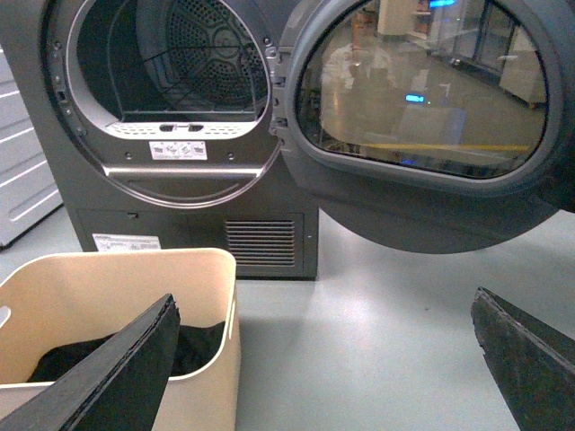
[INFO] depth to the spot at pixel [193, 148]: 0.74 metres.
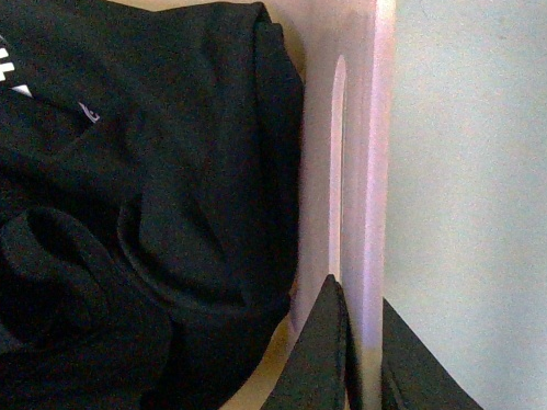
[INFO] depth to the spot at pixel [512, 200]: 0.34 metres.
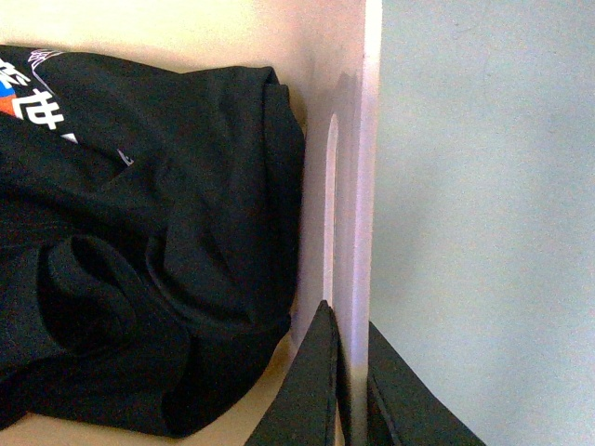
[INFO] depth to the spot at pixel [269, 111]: 0.21 metres.
